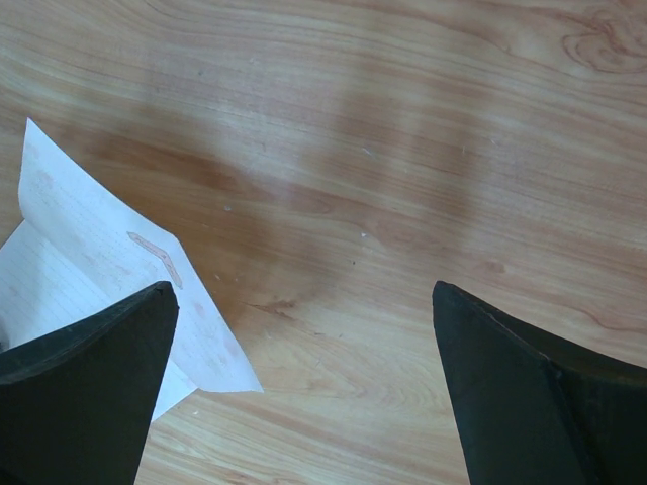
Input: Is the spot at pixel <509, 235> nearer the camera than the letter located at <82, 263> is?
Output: Yes.
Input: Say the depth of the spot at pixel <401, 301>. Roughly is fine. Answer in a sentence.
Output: From the viewpoint of this photo, the spot at pixel <401, 301> is 9 inches away.
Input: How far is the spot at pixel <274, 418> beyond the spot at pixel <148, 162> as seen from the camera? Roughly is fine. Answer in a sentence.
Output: The depth gap between the spot at pixel <148, 162> and the farther spot at pixel <274, 418> is 2 inches.
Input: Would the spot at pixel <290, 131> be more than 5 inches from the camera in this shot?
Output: Yes.
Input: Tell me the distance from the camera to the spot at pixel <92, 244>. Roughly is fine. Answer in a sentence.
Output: From the viewpoint of this photo, the spot at pixel <92, 244> is 9 inches away.
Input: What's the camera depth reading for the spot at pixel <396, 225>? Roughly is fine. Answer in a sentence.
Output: The depth of the spot at pixel <396, 225> is 8 inches.
